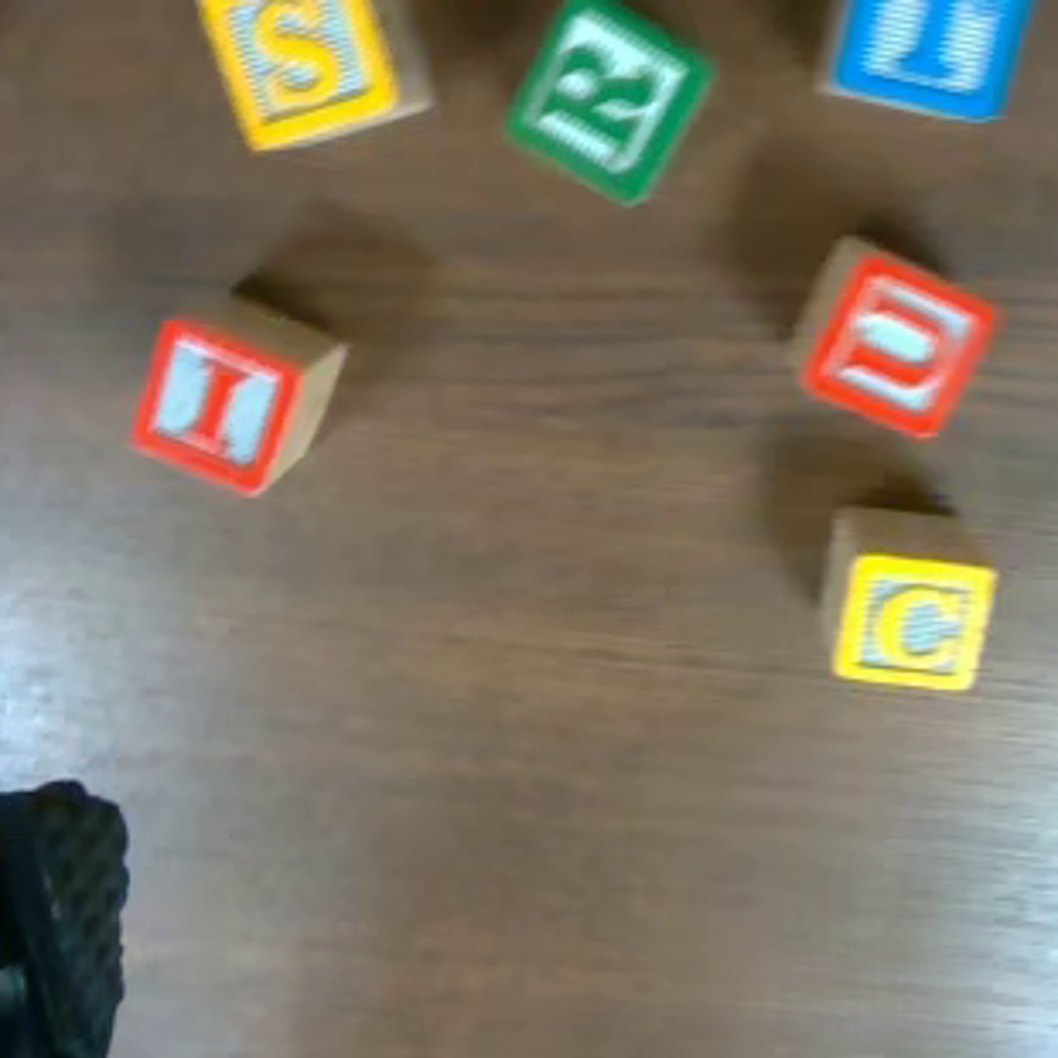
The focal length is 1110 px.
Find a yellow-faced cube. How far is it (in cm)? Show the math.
Pixel: (912, 581)
Edge pixels: (898, 682), (919, 516)
Size in the image = √((919 - 898)² + (682 - 516)²) = 167 px
True size ≈ 3.7 cm
Depth = focal length × true size / size in the image = 1110 × 3.7 / 167 = 24.6 cm
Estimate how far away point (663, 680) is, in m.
0.28
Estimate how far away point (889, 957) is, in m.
0.30
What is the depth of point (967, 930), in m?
0.30
